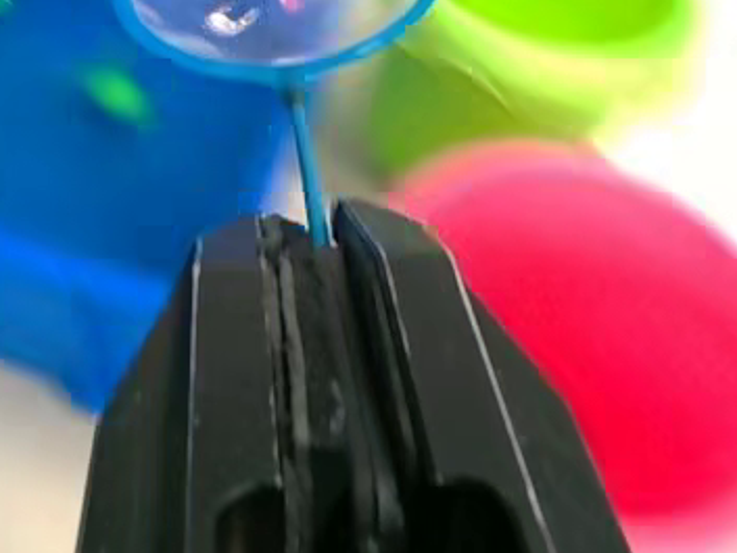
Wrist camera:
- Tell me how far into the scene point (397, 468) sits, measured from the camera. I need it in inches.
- 2.5 inches.
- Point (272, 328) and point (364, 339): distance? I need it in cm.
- 0.8 centimetres.
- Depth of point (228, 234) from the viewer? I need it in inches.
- 3.2 inches.
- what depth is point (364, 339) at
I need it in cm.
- 7.1 centimetres.
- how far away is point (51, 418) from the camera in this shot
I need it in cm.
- 23.7 centimetres.
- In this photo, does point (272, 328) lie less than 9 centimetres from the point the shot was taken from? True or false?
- True.
